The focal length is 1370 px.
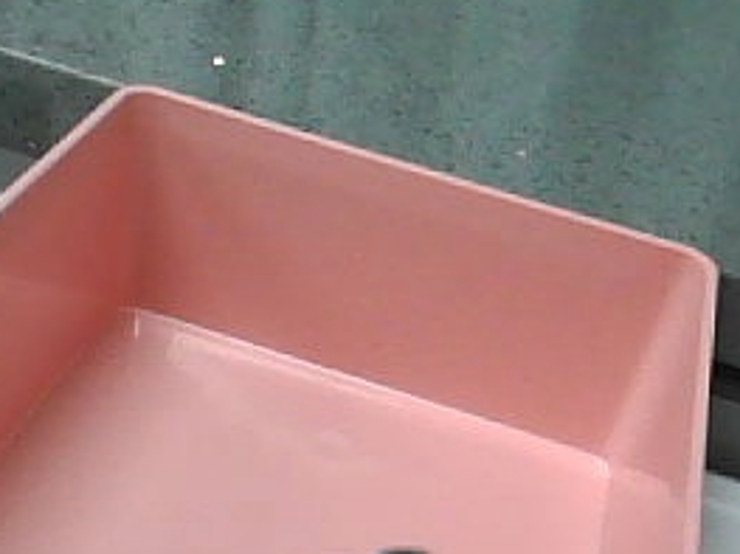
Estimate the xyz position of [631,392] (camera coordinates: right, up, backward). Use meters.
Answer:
(0.102, -0.045, -0.534)

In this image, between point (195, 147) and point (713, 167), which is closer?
point (195, 147)

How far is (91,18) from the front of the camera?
1.984 ft

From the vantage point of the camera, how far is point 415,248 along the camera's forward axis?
0.532m

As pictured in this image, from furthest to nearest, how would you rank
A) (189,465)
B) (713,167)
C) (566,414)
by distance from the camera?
(713,167) → (566,414) → (189,465)

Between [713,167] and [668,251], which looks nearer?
[668,251]

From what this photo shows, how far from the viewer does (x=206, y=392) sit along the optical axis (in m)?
0.542

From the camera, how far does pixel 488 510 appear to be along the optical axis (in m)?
0.513

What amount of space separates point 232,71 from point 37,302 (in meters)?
0.155

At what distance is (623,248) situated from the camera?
20.10 inches

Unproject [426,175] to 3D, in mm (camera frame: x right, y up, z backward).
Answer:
(21, 38, -517)

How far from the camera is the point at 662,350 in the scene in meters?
0.514

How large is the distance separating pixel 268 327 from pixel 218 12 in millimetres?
164

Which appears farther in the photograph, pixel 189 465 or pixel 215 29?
pixel 215 29

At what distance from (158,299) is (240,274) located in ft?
0.134

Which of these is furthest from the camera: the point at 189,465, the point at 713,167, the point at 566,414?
the point at 713,167

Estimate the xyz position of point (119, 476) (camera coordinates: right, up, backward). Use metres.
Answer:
(-0.089, -0.071, -0.491)

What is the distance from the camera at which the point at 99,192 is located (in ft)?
1.691

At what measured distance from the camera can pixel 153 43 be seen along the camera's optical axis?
59.5cm

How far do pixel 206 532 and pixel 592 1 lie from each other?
0.412 meters

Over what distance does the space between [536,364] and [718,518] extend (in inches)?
3.76

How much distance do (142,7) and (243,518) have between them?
0.261 metres

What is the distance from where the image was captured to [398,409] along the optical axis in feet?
1.825
